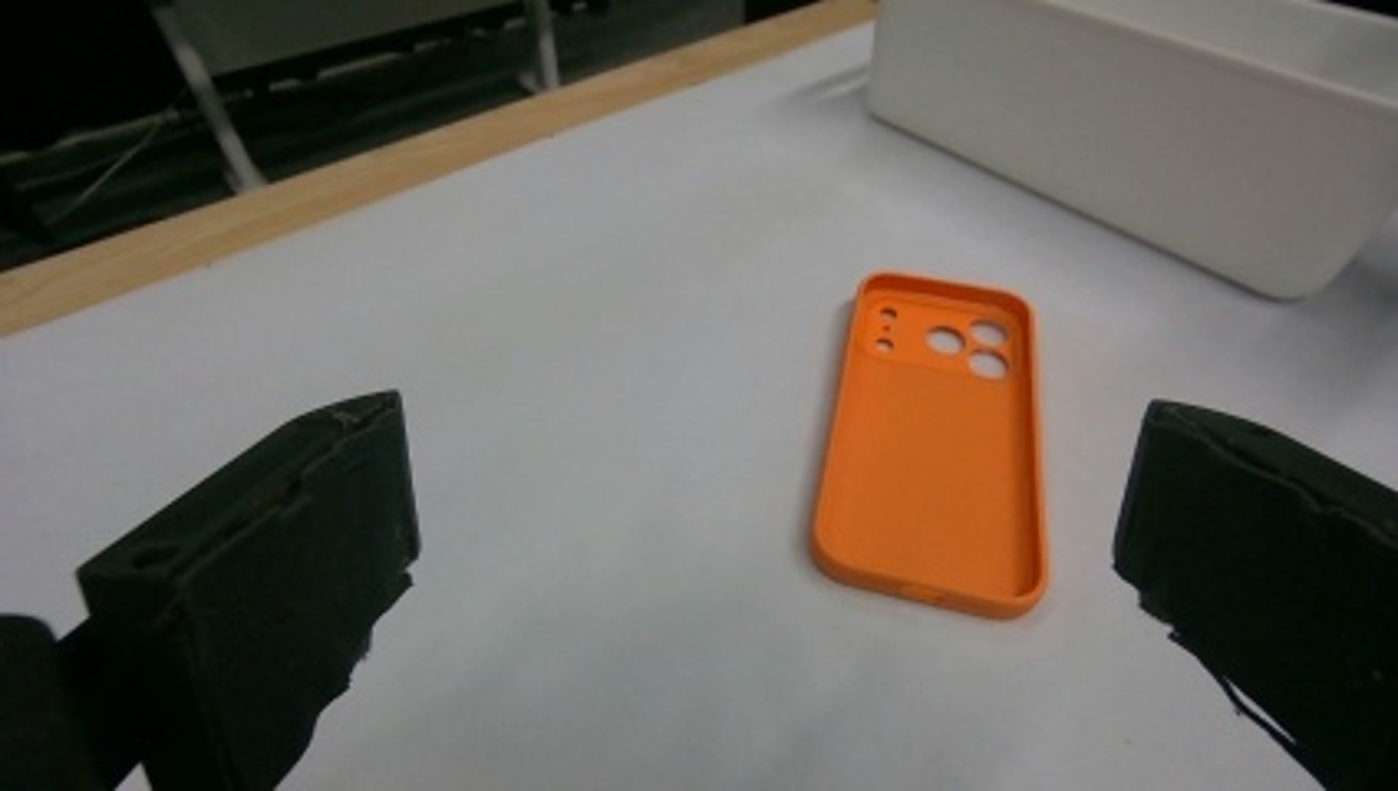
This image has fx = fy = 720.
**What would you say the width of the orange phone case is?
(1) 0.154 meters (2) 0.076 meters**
(2) 0.076 meters

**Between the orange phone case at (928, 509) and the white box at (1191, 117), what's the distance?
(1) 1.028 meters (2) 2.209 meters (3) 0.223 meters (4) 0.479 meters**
(3) 0.223 meters

